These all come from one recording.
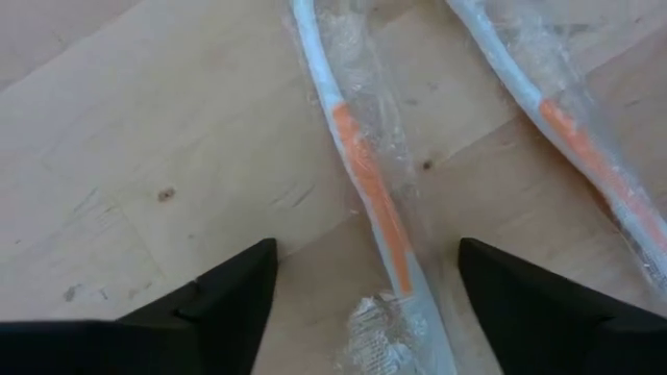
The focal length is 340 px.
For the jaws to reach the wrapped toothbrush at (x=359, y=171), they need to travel 0.3 centimetres to the left, 2.7 centimetres up and 0.1 centimetres back.
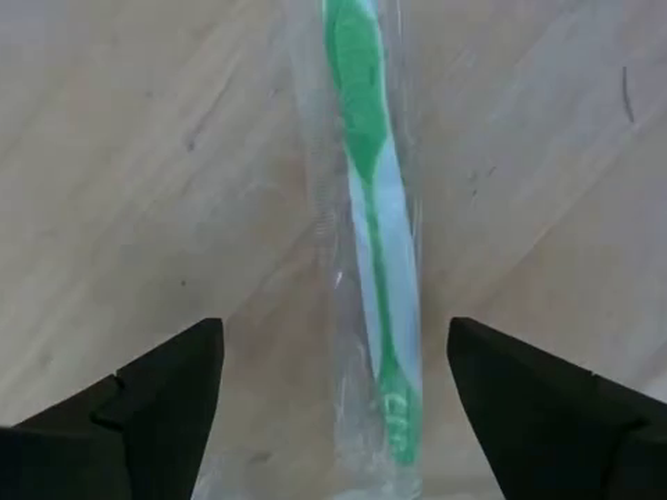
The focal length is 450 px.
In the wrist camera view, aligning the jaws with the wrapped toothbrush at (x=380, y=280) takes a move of 1.2 centimetres to the right and 1.0 centimetres up.
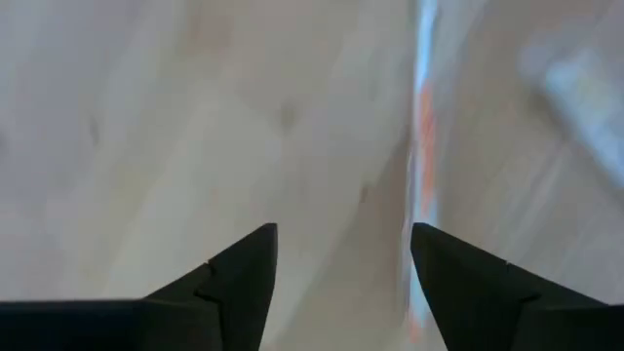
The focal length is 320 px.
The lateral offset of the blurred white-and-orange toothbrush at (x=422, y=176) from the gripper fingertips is 3.9 centimetres to the right.
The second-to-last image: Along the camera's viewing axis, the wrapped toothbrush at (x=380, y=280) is 11.6 centimetres out.
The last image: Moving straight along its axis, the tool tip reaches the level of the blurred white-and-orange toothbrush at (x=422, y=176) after 4.1 centimetres.
